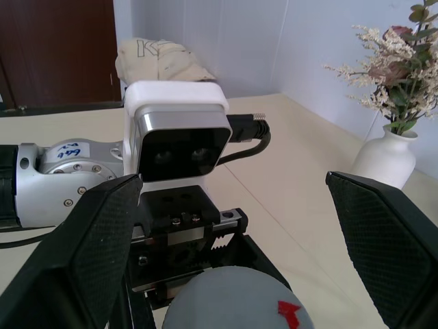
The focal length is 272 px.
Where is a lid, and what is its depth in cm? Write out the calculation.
Location: (229, 302)
Edges: (175, 297), (297, 297)
Span in pixels = 297 − 175 = 122 px
True span ≈ 4.0 cm
Distance from the camera = focal length × true span ÷ span in pixels = 272 × 4.0 ÷ 122 = 8.9 cm
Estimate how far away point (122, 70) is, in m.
1.31
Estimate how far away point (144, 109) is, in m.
0.11
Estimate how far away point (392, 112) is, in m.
0.36
